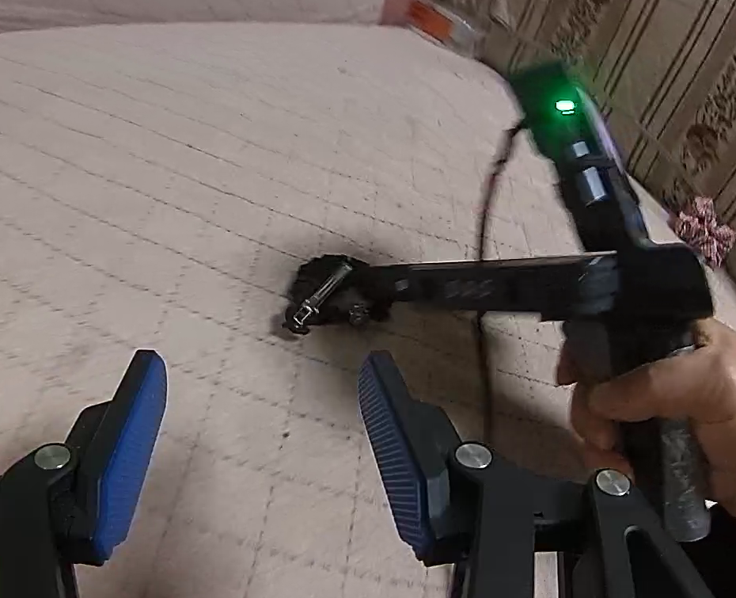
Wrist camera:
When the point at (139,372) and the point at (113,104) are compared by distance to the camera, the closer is the point at (139,372).
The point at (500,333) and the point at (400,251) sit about 84mm from each other.
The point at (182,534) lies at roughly 155mm from the camera.
